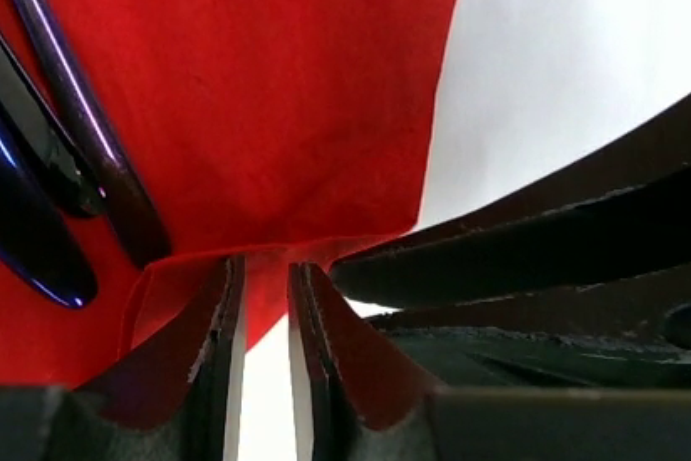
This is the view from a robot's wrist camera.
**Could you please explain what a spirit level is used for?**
A spirit level is used to check whether a surface is perfectly horizontal or vertical.

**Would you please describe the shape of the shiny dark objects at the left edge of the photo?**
They are long and slender with rounded ends.

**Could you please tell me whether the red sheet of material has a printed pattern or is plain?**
Plain, with no printed pattern

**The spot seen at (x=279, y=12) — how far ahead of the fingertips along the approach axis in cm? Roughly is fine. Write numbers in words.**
six centimetres

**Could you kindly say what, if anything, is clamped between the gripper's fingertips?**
Nothing; there is an open gap

